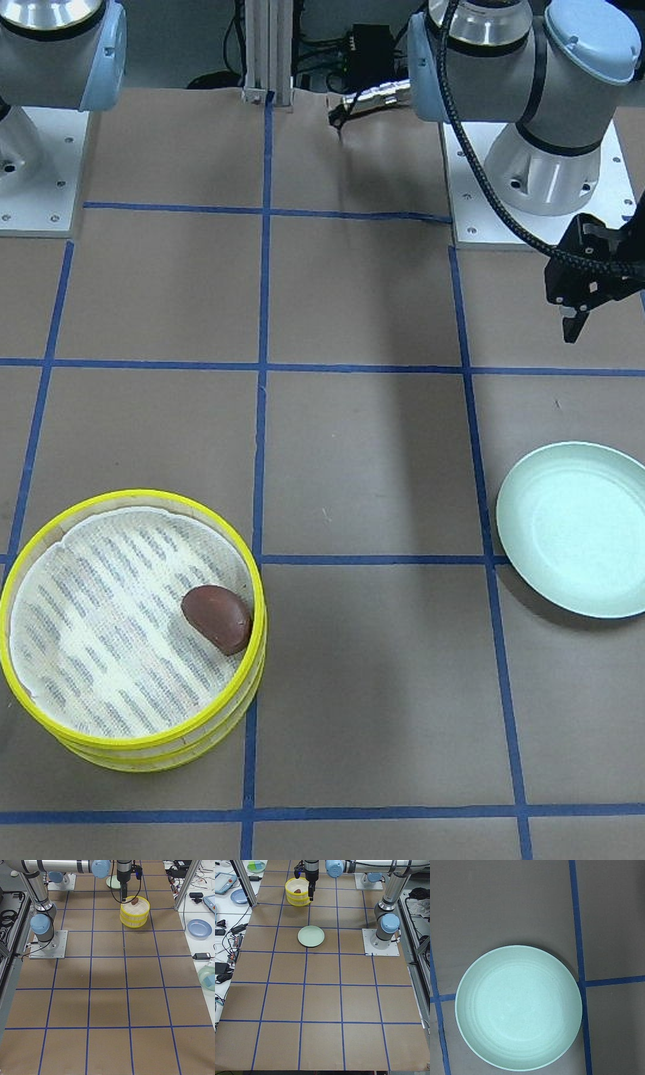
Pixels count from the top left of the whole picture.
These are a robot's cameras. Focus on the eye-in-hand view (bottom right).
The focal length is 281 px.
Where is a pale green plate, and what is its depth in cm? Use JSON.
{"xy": [517, 1007], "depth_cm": 46.7}
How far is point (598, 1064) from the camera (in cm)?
48.1
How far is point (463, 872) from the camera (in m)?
0.441
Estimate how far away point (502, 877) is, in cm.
44.1
